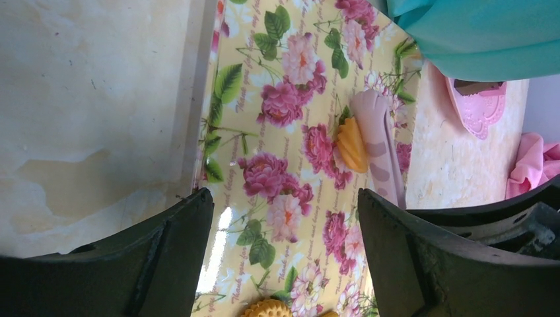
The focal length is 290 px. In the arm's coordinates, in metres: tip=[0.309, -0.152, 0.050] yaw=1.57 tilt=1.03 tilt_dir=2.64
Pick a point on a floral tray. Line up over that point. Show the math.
Floral tray: pixel (304, 52)
Spot straight below the gripper: (250, 188)
Error right in the picture ≈ 0.040 m
Error up in the picture ≈ 0.091 m
Picture right, in the arm's axes = (cos(yaw), sin(yaw)) = (cos(1.57), sin(1.57)) = (0.001, 1.000)
Picture up, in the arm's axes = (-sin(yaw), cos(yaw)) = (-1.000, 0.001)
Move = error right * picture right + error up * picture up = 0.040 * (0.001, 1.000) + 0.091 * (-1.000, 0.001) = (-0.091, 0.040) m
Goal = tip + move = (0.309, -0.152) + (-0.091, 0.040) = (0.218, -0.112) m
Length of the move = sqrt((-0.091)^2 + 0.040^2) = 0.099 m
Lined up before the move (within 0.02 m)? 0.099 >= 0.02, so no
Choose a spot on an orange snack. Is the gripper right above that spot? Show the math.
Orange snack: pixel (349, 142)
Spot straight below the gripper: (250, 188)
Error right in the picture ≈ 0.082 m
Error up in the picture ≈ 0.031 m
Picture right, in the arm's axes = (cos(yaw), sin(yaw)) = (cos(1.57), sin(1.57)) = (0.001, 1.000)
Picture up, in the arm's axes = (-sin(yaw), cos(yaw)) = (-1.000, 0.001)
Move = error right * picture right + error up * picture up = 0.082 * (0.001, 1.000) + 0.031 * (-1.000, 0.001) = (-0.031, 0.082) m
Goal = tip + move = (0.309, -0.152) + (-0.031, 0.082) = (0.278, -0.070) m
Length of the move = sqrt((-0.031)^2 + 0.082^2) = 0.088 m
Lined up (within 0.02 m)? 0.088 >= 0.02, so no
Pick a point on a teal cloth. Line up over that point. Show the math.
Teal cloth: pixel (489, 39)
Spot straight below the gripper: (250, 188)
Error right in the picture ≈ 0.132 m
Error up in the picture ≈ 0.099 m
Picture right, in the arm's axes = (cos(yaw), sin(yaw)) = (cos(1.57), sin(1.57)) = (0.001, 1.000)
Picture up, in the arm's axes = (-sin(yaw), cos(yaw)) = (-1.000, 0.001)
Move = error right * picture right + error up * picture up = 0.132 * (0.001, 1.000) + 0.099 * (-1.000, 0.001) = (-0.099, 0.132) m
Goal = tip + move = (0.309, -0.152) + (-0.099, 0.132) = (0.210, -0.020) m
Length of the move = sqrt((-0.099)^2 + 0.132^2) = 0.165 m
Lined up before the move (within 0.02 m)? 0.165 >= 0.02, so no
